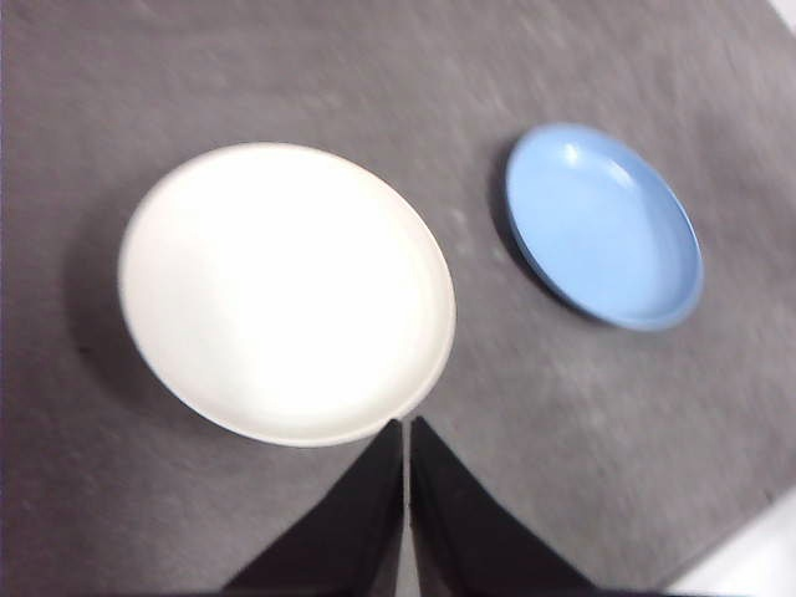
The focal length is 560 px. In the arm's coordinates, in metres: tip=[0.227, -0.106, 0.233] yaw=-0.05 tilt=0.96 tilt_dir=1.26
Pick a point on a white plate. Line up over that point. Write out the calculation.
White plate: pixel (285, 292)
Spot straight below the gripper: (267, 562)
Gap right in the image ~ -0.011 m, ignoring height (the point only appears right of the landing spot because of the viewpoint)
Gap up in the image ~ 0.155 m
Image right, in the arm's axes = (cos(yaw), sin(yaw)) = (cos(-0.05), sin(-0.05)) = (0.999, -0.050)
Image up, in the arm's axes = (-sin(yaw), cos(yaw)) = (0.050, 0.999)
Move = gap right * image right + gap up * image up = -0.011 * (0.999, -0.050) + 0.155 * (0.050, 0.999) = (-0.003, 0.155) m
Goal = tip + move = (0.227, -0.106) + (-0.003, 0.155) = (0.224, 0.049) m
Length of the move = sqrt((-0.003)**2 + 0.155**2) = 0.155 m
Lined up before moving (within 0.02 m)? 0.155 >= 0.02, so no
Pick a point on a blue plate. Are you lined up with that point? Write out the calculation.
Blue plate: pixel (603, 225)
Spot straight below the gripper: (267, 562)
Gap right in the image ~ 0.263 m
Gap up in the image ~ 0.288 m
Image right, in the arm's axes = (cos(yaw), sin(yaw)) = (cos(-0.05), sin(-0.05)) = (0.999, -0.050)
Image up, in the arm's axes = (-sin(yaw), cos(yaw)) = (0.050, 0.999)
Move = gap right * image right + gap up * image up = 0.263 * (0.999, -0.050) + 0.288 * (0.050, 0.999) = (0.277, 0.275) m
Goal = tip + move = (0.227, -0.106) + (0.277, 0.275) = (0.504, 0.169) m
Length of the move = sqrt(0.277**2 + 0.275**2) = 0.390 m
Lined up (within 0.02 m)? 0.390 >= 0.02, so no
